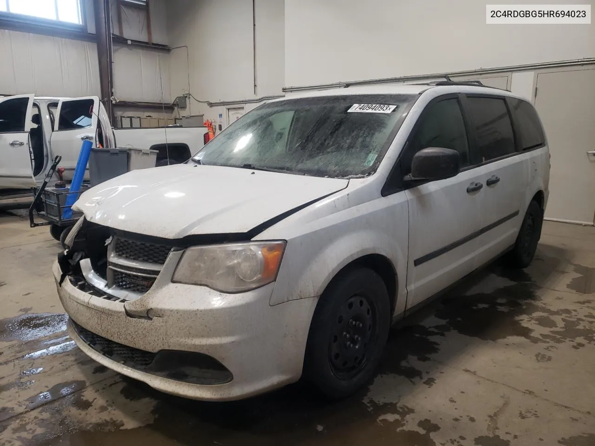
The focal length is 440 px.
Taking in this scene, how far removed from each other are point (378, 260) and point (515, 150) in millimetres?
2047

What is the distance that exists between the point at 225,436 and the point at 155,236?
0.95 meters

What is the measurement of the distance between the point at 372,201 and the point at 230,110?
37.6 ft

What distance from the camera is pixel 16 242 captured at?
5559mm

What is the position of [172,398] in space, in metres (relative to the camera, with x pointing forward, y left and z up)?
(2.27, 0.65, -0.91)

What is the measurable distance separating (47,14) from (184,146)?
7006 millimetres

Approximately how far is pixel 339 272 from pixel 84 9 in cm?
1351

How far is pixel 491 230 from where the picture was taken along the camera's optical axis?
3.25m

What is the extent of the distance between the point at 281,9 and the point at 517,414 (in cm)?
1120

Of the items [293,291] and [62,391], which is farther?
[62,391]

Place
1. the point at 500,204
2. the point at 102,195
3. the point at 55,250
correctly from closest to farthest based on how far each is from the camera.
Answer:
the point at 102,195
the point at 500,204
the point at 55,250

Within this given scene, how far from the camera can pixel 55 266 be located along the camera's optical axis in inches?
95.1

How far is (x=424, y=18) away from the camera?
771 centimetres

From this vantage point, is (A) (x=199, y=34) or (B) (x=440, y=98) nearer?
(B) (x=440, y=98)

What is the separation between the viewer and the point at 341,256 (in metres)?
1.94

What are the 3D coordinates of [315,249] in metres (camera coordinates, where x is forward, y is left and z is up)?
(1.86, -0.08, -0.11)

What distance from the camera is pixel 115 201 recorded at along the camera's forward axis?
7.11ft

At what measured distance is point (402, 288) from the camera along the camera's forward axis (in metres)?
2.42

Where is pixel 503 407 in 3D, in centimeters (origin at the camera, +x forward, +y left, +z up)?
(220, -103, -93)

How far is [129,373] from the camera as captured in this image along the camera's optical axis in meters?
1.90

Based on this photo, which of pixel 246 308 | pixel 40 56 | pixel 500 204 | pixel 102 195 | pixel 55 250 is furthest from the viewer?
pixel 40 56

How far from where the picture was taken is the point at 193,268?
1.76m
